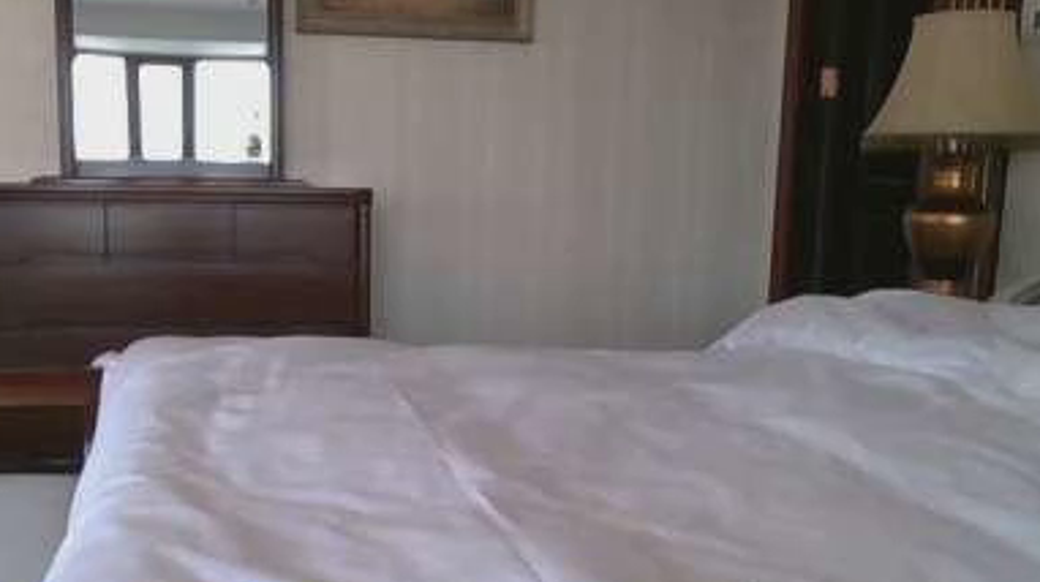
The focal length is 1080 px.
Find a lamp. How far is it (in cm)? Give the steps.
Location: (962, 104)
Opposite edges: (910, 248), (1012, 14)
Span in the image = √((1012 − 910)² + (248 − 14)²) = 255 px
Real span ≈ 58.6 cm
Depth = focal length × real span / span in the image = 1080 × 58.6 / 255 = 248.2 cm
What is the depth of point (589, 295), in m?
3.85
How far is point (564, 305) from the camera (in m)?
3.84
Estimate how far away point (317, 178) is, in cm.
359.0
